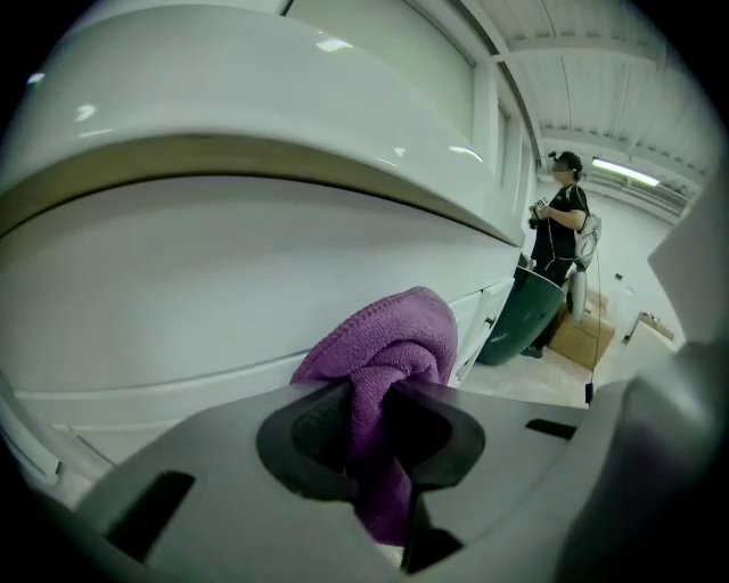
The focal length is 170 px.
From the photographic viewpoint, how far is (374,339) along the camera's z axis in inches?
3.56

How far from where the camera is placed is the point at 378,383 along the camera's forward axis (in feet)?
0.279

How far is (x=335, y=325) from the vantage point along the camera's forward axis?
0.099m

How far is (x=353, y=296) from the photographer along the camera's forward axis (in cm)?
9.9

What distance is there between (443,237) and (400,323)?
0.312 feet

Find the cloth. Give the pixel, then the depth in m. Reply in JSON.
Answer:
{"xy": [387, 341], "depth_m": 0.091}

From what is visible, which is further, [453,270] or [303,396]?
[453,270]

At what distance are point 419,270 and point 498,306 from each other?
416 millimetres

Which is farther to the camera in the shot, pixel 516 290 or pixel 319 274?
pixel 516 290

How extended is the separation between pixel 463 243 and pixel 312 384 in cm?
18.1

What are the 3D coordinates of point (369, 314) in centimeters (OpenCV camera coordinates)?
(0.2, 1.4, 9.2)

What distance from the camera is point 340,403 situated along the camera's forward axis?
0.081 metres

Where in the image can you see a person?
[557,227]

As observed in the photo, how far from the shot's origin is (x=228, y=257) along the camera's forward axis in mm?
54

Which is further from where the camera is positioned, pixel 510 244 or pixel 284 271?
pixel 510 244

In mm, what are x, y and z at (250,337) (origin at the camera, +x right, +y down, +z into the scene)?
(-54, 22, 70)

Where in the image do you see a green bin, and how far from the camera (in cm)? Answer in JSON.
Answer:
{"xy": [518, 319], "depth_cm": 67.5}

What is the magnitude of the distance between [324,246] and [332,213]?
0.60 inches

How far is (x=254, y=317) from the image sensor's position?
68 millimetres

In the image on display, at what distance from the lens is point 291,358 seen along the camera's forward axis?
0.291 ft
